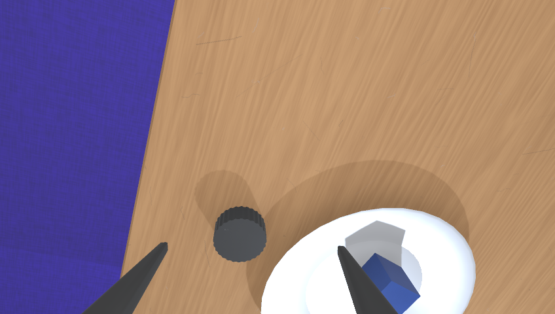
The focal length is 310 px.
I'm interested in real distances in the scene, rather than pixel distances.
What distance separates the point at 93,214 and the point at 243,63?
99.3 centimetres

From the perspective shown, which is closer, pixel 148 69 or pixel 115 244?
pixel 148 69

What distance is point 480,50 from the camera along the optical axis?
0.242 metres

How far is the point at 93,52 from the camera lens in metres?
0.820

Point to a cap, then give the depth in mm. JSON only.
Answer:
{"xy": [239, 234], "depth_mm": 261}

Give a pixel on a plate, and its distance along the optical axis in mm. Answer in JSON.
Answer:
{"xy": [364, 237], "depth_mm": 291}

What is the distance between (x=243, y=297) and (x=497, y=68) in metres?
0.308

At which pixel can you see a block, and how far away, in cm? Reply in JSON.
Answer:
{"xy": [391, 282], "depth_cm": 27.0}

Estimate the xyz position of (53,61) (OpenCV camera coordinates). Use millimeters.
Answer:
(-595, -253, 819)

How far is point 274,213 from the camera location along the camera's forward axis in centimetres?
27.9

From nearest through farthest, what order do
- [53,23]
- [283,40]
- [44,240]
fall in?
[283,40] < [53,23] < [44,240]

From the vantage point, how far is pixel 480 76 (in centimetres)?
25.0

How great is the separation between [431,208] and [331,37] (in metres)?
0.187

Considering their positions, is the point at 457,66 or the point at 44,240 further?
the point at 44,240

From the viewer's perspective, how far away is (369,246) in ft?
0.984

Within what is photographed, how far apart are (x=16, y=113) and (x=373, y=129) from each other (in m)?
1.010

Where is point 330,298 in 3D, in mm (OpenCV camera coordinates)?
(55, 147, 321)

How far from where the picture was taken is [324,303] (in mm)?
322

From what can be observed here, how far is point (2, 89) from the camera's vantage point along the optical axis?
832 mm

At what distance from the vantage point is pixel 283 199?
0.900ft
